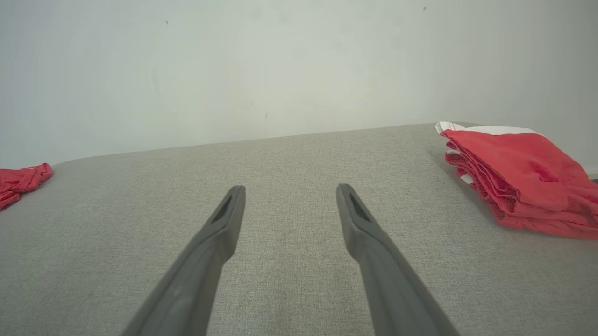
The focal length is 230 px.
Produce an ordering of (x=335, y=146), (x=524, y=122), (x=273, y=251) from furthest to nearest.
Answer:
1. (x=524, y=122)
2. (x=335, y=146)
3. (x=273, y=251)

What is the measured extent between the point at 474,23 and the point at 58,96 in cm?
109.4

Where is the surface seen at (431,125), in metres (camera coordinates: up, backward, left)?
(0.124, -0.467, -0.273)

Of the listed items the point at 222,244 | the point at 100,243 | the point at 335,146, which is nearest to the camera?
the point at 222,244

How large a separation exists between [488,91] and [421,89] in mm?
174

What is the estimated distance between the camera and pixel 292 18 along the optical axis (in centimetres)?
49.8

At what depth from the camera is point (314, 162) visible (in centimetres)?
35.9

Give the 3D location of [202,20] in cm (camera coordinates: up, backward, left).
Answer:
(37.4, -50.5, 22.2)

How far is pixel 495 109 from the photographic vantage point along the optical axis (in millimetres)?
586

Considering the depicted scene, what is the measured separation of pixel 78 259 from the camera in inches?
9.83

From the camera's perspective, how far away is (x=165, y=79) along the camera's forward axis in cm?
58.1

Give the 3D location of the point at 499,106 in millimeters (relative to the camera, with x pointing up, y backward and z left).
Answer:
(207, -582, -526)

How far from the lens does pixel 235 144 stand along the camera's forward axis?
1.546 ft

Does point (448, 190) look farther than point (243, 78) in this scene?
No

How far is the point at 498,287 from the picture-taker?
7.20 inches

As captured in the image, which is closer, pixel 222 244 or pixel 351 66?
pixel 222 244

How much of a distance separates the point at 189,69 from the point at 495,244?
0.684 metres

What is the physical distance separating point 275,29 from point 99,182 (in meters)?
0.475

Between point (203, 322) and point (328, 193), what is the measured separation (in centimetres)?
23.7

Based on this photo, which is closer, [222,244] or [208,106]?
[222,244]

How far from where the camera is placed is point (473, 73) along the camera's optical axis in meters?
0.542

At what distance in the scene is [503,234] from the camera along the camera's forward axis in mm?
220

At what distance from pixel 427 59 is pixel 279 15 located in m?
0.358
